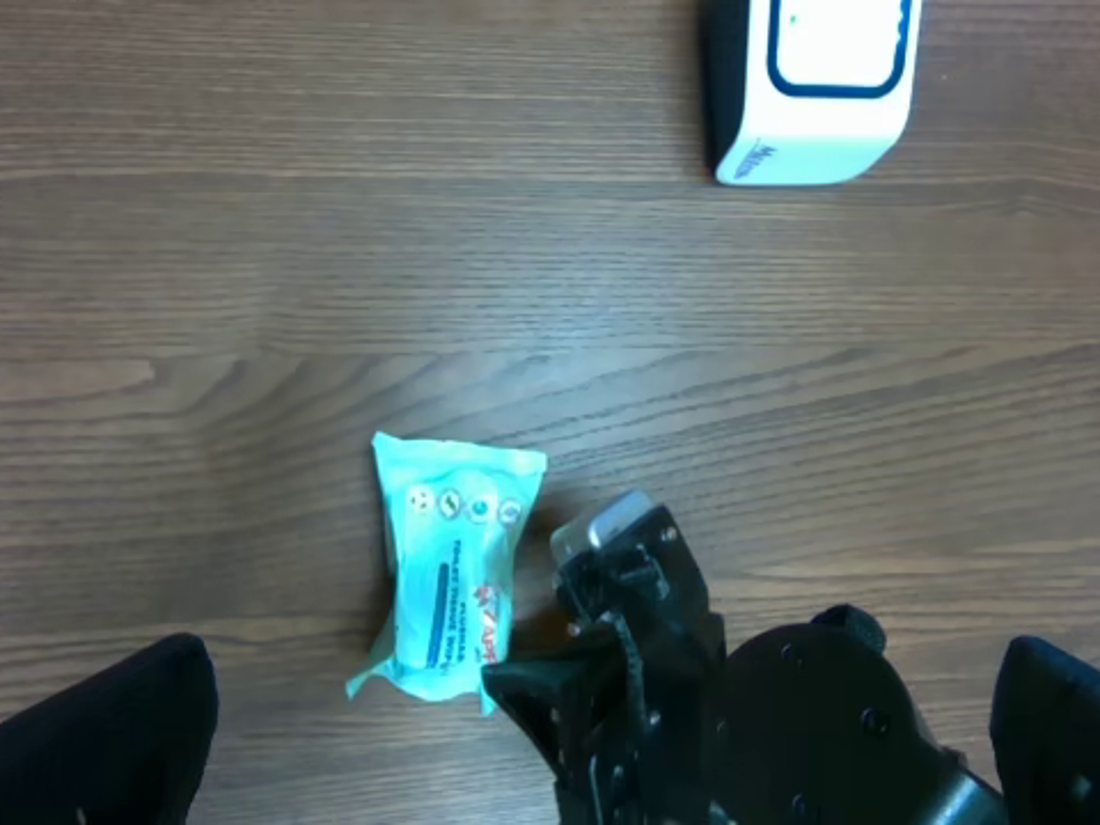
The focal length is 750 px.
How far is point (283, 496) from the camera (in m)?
0.358
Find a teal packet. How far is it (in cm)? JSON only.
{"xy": [459, 489], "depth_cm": 36.1}
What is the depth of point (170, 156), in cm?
35.3
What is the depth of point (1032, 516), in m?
0.446
